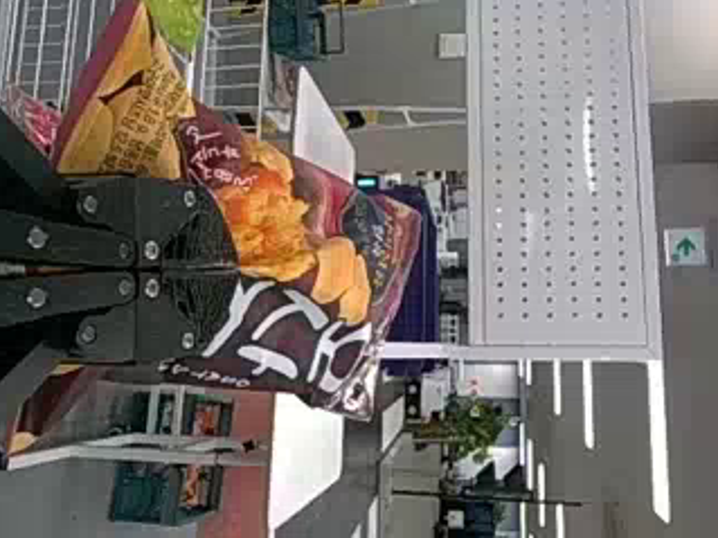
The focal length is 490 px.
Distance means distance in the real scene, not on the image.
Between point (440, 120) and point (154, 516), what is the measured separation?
1960 millimetres

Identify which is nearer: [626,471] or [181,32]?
[181,32]

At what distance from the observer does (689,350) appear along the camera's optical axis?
2918 mm

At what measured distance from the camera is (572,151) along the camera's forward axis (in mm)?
503

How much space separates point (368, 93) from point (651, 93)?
51.23 inches

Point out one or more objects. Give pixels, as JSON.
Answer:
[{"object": "dark red snack bag", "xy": [304, 239]}]

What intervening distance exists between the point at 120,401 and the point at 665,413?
331.5 cm

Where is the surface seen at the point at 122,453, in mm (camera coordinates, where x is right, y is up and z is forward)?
(-696, -547, 1508)

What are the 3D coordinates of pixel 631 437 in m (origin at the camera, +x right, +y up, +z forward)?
(2.152, -1.337, 3.676)

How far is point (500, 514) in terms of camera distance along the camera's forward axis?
6.374 meters

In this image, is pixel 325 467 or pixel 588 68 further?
pixel 325 467

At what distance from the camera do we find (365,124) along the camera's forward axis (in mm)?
2339

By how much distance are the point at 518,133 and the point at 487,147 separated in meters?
0.037

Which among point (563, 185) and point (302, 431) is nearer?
point (563, 185)

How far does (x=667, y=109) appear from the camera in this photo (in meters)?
2.095

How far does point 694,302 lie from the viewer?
2.850 meters

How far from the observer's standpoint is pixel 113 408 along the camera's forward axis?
1803 millimetres

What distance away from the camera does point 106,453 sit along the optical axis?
59.95 inches
